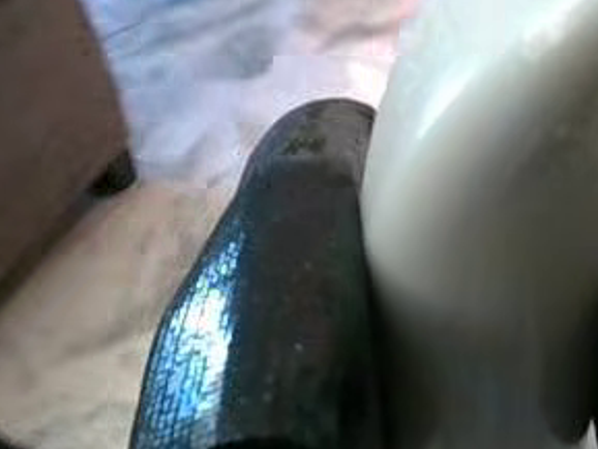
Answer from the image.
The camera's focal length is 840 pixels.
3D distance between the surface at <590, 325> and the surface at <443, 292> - 0.5 inches
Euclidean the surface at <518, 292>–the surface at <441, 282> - 0.2 inches
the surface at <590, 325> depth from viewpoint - 2.7 inches
